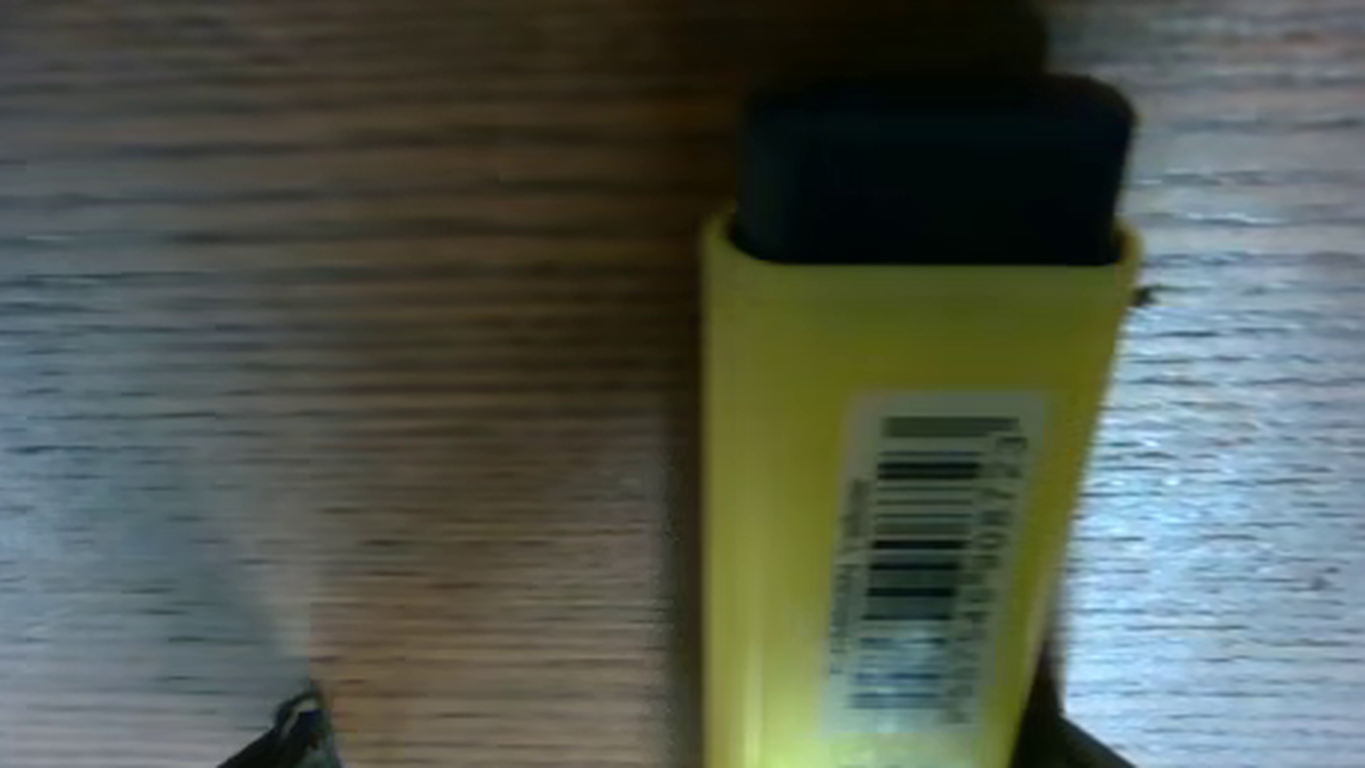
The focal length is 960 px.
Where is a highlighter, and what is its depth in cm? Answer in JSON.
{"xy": [920, 252], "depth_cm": 5.9}
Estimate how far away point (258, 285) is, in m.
0.07
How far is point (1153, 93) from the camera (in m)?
0.06
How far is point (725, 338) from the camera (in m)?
0.06
